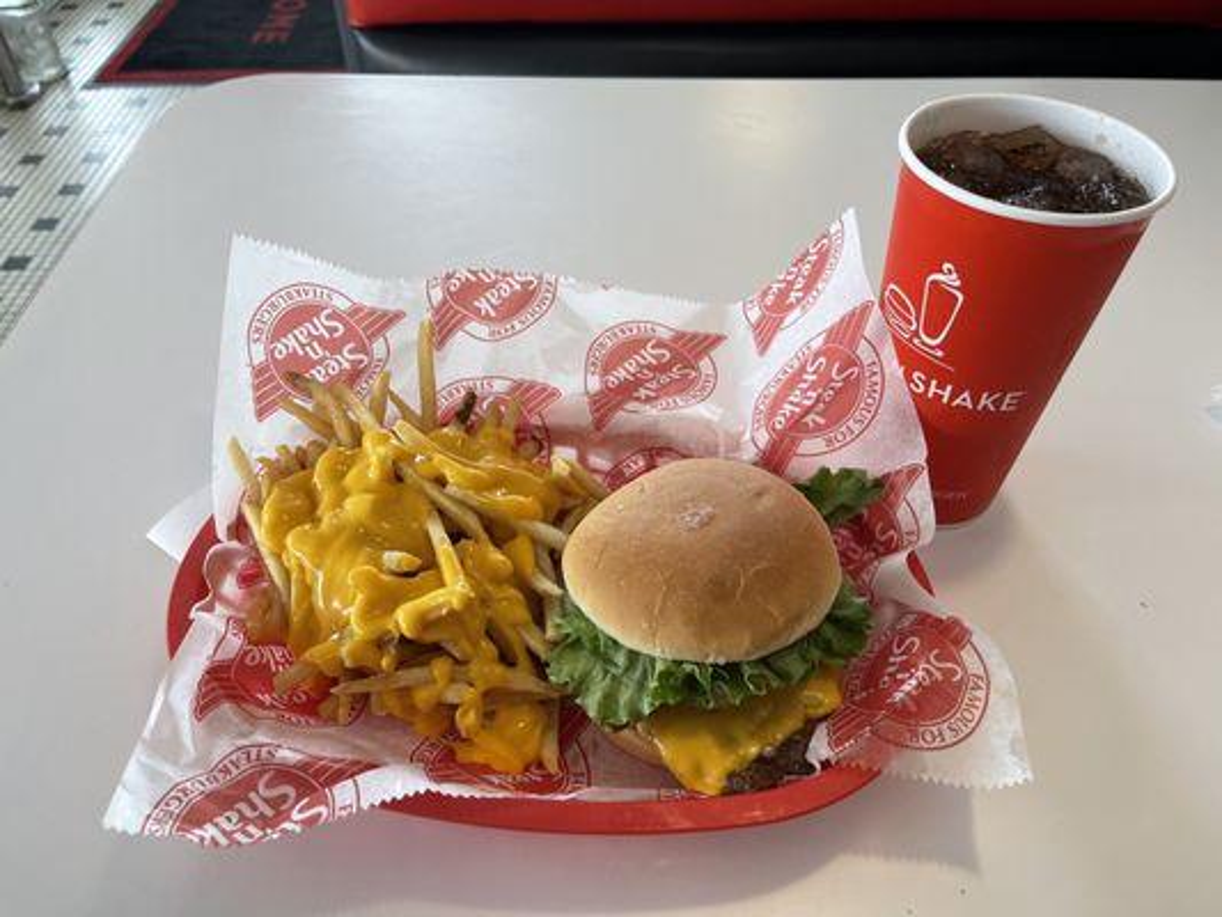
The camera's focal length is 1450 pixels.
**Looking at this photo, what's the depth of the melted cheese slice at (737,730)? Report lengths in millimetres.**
The camera is 487 mm from the melted cheese slice at (737,730).

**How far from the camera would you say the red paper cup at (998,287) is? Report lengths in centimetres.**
The camera is 48.5 cm from the red paper cup at (998,287).

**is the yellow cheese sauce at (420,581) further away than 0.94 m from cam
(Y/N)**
N

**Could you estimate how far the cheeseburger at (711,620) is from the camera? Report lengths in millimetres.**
About 474 mm.

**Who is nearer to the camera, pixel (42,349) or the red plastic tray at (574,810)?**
Closer: the red plastic tray at (574,810)

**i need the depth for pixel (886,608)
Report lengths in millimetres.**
It's about 525 mm away.

